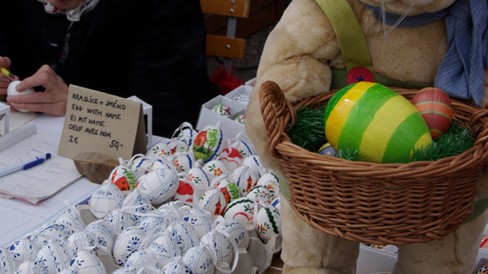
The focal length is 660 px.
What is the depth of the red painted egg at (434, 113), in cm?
107.1
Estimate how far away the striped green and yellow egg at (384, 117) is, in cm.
101.6
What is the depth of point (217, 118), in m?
1.889
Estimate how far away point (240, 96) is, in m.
2.156
